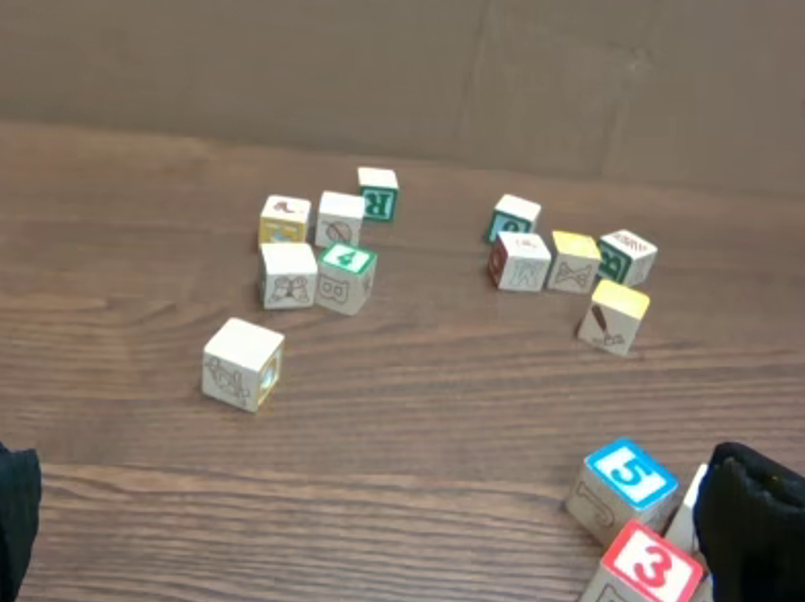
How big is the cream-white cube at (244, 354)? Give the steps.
Real span ≈ 3.9 cm
Edge pixels: (228, 401), (255, 326)
Apparent span = sqrt((255 - 228)^2 + (401 - 326)^2) = 80 px
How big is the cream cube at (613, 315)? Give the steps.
Real span ≈ 3.9 cm
Edge pixels: (601, 346), (625, 288)
Apparent span = sqrt((625 - 601)^2 + (346 - 288)^2) = 63 px
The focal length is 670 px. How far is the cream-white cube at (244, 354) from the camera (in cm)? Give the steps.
Depth = focal length * real span / apparent span = 670 * 3.9 / 80 = 32.7 cm
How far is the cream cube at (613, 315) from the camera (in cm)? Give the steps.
Depth = focal length * real span / apparent span = 670 * 3.9 / 63 = 41.5 cm
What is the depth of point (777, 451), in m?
0.35
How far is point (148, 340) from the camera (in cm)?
36.3
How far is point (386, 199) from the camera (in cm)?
50.6
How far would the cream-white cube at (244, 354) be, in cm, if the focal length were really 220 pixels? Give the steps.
Depth = focal length * real span / apparent span = 220 * 3.9 / 80 = 10.7 cm
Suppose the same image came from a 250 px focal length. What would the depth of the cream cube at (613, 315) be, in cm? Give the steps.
Depth = focal length * real span / apparent span = 250 * 3.9 / 63 = 15.5 cm
